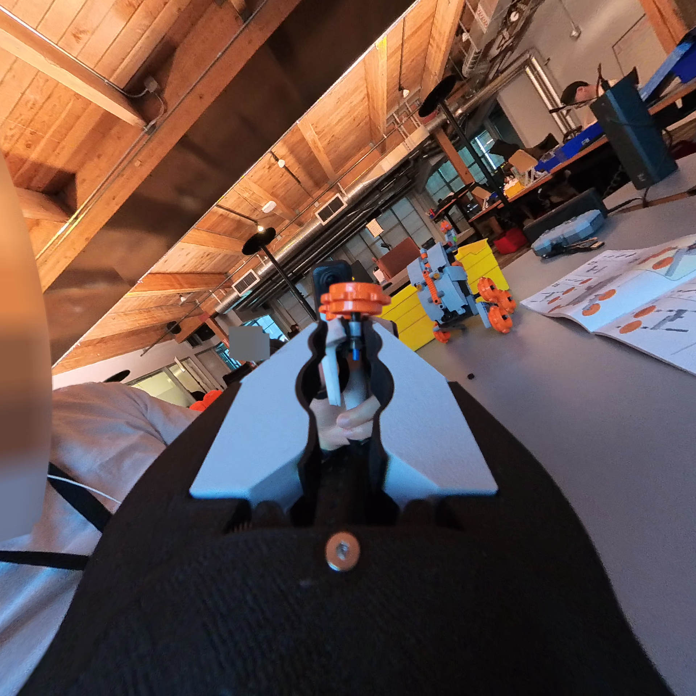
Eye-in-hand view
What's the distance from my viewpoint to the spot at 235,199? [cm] Approximately 499.2 cm.
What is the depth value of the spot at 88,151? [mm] Looks like 2726 mm.
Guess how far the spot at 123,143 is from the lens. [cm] About 272.4 cm from the camera.
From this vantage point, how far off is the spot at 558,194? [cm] It's 305.9 cm away.
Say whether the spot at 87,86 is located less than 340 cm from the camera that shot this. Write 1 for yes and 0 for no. 1
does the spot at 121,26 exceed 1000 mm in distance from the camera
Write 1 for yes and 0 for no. 1
